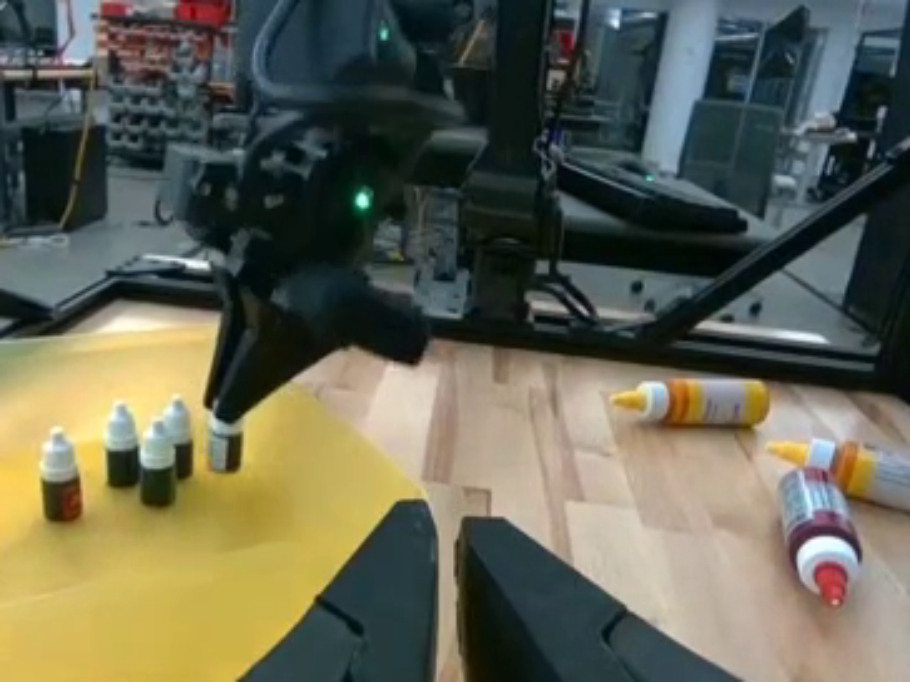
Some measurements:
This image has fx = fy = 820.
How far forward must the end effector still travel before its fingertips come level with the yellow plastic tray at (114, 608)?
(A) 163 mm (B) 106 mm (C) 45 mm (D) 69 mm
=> (A) 163 mm
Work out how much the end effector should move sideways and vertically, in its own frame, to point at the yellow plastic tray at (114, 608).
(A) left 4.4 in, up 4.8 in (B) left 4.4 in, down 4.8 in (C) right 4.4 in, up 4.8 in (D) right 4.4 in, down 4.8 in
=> (B) left 4.4 in, down 4.8 in
